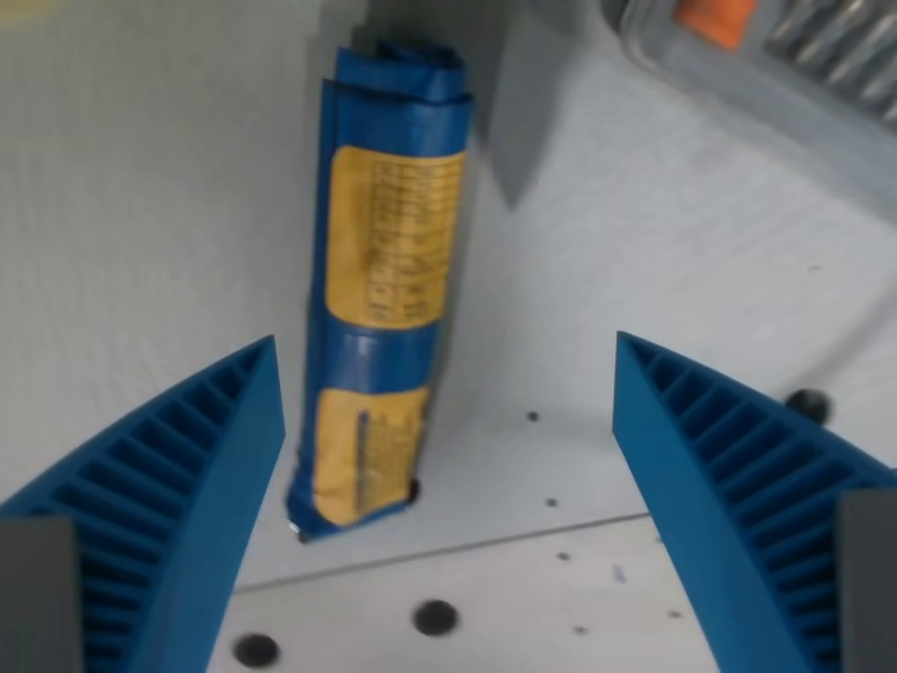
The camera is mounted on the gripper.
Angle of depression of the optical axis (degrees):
63
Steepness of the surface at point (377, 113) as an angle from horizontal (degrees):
26
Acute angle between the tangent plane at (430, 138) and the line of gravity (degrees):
76
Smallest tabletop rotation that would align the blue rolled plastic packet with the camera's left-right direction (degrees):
81
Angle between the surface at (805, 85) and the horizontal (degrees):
5
